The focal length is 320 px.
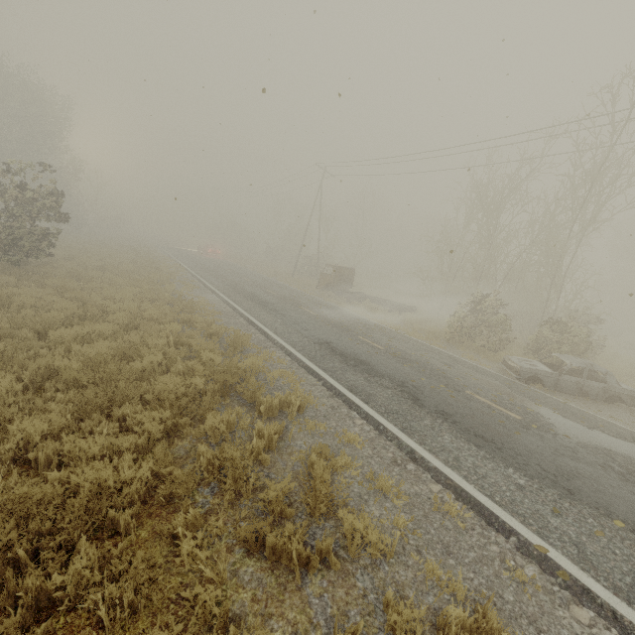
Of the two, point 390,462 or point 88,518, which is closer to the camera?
point 88,518

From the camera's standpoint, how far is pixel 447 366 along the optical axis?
1120 centimetres

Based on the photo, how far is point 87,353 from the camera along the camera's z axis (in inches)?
280

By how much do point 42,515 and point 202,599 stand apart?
1.97 meters

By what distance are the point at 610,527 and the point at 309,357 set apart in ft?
23.4

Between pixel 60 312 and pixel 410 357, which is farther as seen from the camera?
pixel 410 357

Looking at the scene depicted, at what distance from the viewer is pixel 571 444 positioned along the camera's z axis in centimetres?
698

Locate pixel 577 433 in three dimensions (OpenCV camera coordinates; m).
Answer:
(6.26, 2.78, 7.64)

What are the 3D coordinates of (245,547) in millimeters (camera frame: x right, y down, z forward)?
(-834, 2663, 3682)

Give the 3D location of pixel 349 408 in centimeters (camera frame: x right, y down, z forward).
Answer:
(74, 209, 731)

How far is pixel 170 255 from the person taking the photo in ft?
111

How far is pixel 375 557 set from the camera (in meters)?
3.70

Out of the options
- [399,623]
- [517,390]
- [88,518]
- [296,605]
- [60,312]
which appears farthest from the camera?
[517,390]

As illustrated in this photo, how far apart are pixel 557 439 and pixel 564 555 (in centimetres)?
369

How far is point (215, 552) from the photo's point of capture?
363 cm

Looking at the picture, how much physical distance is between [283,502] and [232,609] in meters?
1.18

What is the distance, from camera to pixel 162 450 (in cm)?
463

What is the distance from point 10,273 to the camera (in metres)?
12.9

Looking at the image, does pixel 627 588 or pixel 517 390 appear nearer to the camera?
pixel 627 588

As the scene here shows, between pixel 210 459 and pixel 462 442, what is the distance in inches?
190

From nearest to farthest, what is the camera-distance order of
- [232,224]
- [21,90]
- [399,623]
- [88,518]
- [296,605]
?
[399,623], [296,605], [88,518], [21,90], [232,224]

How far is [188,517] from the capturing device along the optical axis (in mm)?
3727
